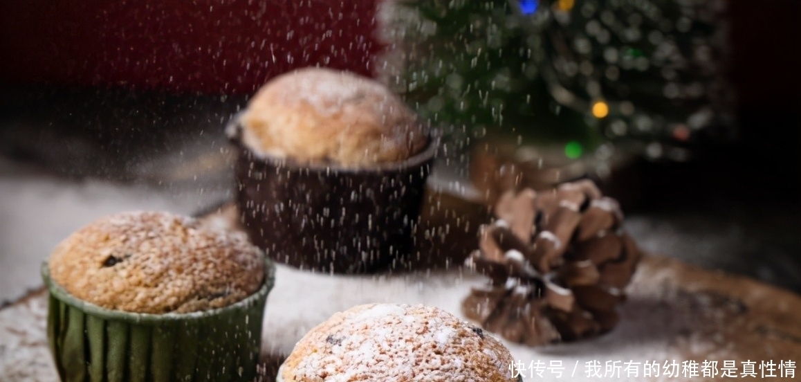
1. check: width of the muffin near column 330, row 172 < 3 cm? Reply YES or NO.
NO
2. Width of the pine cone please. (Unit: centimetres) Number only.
6.6
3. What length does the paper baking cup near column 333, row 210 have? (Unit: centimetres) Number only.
6.0
